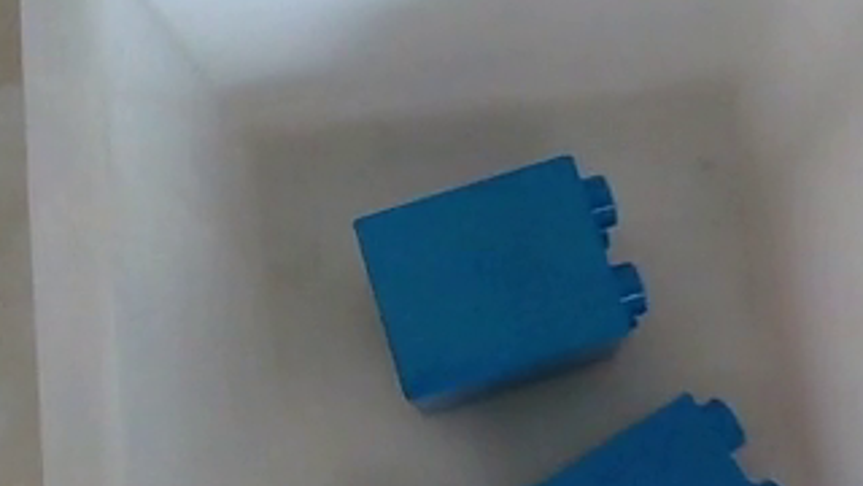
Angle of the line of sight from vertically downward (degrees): 15
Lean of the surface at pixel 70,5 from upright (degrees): 85
